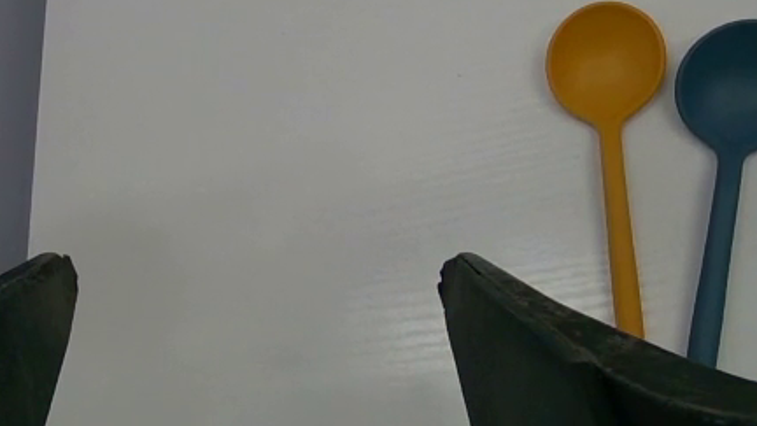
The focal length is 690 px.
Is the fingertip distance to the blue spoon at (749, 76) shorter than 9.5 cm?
No.

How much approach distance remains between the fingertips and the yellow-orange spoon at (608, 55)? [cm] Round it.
Roughly 12 cm.

